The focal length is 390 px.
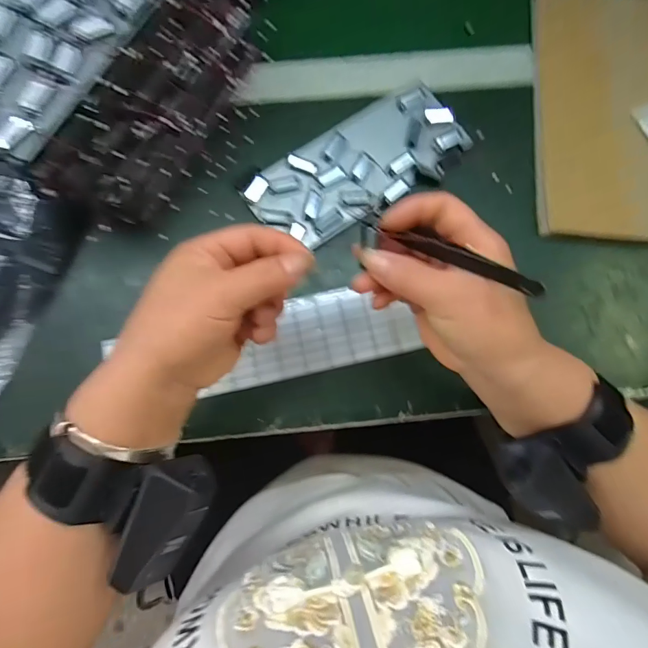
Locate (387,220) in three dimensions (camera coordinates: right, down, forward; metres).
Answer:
(0.039, -0.063, 0.238)

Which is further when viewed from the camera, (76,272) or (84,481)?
(76,272)

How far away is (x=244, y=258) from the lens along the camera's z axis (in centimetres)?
23.0

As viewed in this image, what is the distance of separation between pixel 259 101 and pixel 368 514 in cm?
36.9

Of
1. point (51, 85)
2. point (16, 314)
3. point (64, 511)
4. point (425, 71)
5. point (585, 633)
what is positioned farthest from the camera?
point (425, 71)

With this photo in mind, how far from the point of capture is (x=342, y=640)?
0.180m

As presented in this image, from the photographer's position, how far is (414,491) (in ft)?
1.059

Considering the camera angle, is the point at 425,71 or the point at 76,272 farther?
the point at 425,71

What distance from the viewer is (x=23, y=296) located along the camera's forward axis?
308mm

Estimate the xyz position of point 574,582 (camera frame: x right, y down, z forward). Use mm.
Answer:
(120, 124, 188)

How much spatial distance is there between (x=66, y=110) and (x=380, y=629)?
33.4 cm

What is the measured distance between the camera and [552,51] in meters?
0.368

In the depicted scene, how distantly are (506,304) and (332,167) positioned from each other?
201 millimetres

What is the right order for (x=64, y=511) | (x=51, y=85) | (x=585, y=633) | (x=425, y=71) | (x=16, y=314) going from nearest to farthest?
(x=585, y=633)
(x=64, y=511)
(x=51, y=85)
(x=16, y=314)
(x=425, y=71)

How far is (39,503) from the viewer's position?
0.191 m

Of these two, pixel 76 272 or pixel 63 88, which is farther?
pixel 76 272

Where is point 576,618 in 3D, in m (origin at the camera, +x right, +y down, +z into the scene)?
(0.111, 0.130, 0.173)

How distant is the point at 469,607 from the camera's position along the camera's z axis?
0.181m

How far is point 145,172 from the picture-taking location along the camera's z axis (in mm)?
310

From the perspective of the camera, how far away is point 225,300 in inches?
8.02

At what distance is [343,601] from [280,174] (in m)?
0.308

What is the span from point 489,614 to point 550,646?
0.081 feet

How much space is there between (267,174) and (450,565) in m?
0.311
